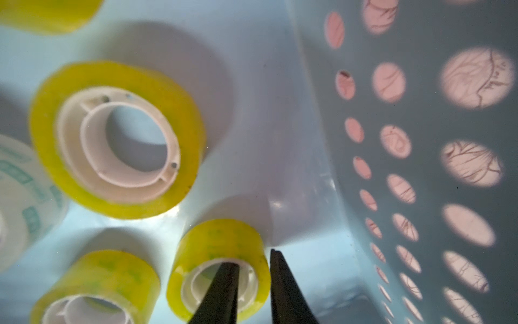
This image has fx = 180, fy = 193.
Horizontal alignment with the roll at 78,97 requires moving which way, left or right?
left
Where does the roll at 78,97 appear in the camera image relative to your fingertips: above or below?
above
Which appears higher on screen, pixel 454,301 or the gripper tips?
the gripper tips
